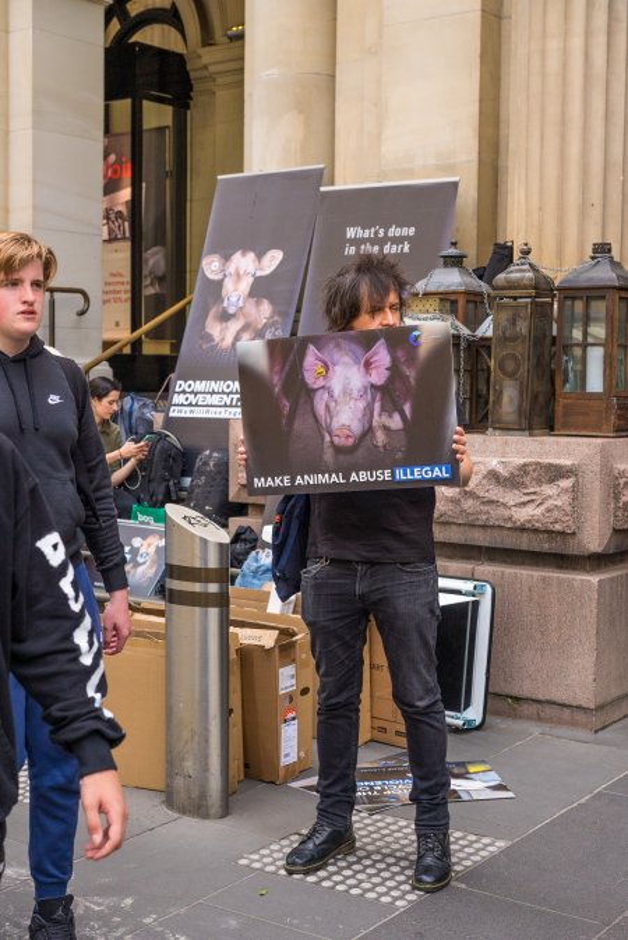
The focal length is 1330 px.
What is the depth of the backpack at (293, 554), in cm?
464.5
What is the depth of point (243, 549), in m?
7.922
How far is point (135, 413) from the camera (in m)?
10.586
